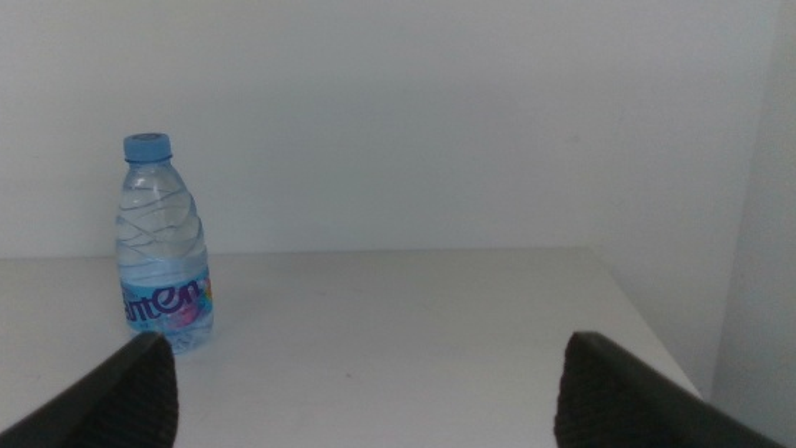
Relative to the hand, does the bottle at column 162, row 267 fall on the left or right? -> Left.
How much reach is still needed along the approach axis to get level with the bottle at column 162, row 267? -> 321 millimetres.
